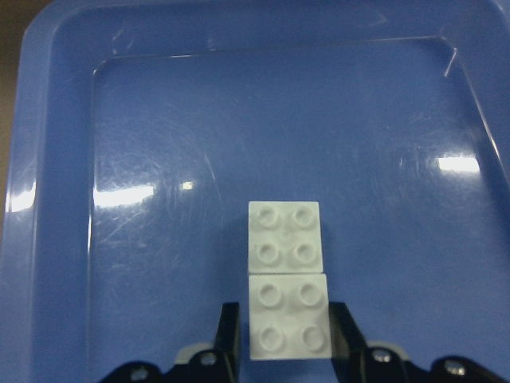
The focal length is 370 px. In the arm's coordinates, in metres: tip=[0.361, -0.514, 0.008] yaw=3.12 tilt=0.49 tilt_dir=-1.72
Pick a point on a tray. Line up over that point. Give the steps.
Tray: at (167, 113)
Spot straight below the gripper: (284, 327)
Gap right in the picture ≈ -0.059 m
Gap up in the picture ≈ 0.111 m
Picture right, in the arm's axes = (cos(yaw), sin(yaw)) = (cos(3.12), sin(3.12)) = (-1.000, 0.022)
Picture up, in the arm's axes = (-sin(yaw), cos(yaw)) = (-0.022, -1.000)
Move = gap right × picture right + gap up × picture up = -0.059 × (-1.000, 0.022) + 0.111 × (-0.022, -1.000) = (0.057, -0.112) m
New position = tip + move = (0.361, -0.514) + (0.057, -0.112) = (0.418, -0.626) m
Length of the move = √(0.057² + (-0.112)²) = 0.126 m
Lined up before moving (within 0.02 m)? 0.126 ≥ 0.02, so no
